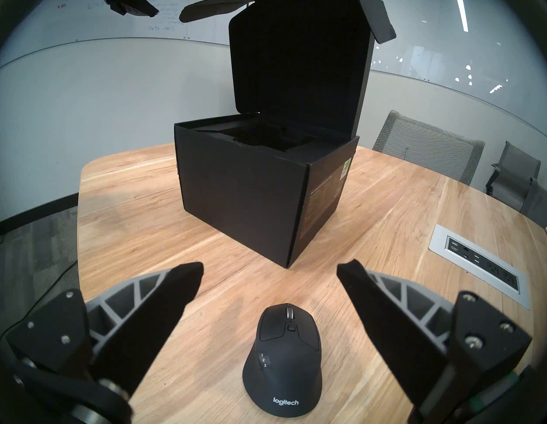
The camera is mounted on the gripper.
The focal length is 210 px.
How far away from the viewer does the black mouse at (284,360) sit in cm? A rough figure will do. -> 16
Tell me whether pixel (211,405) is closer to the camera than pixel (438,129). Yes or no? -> Yes.
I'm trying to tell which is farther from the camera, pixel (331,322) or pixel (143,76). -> pixel (143,76)
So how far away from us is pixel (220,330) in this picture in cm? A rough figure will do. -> 21
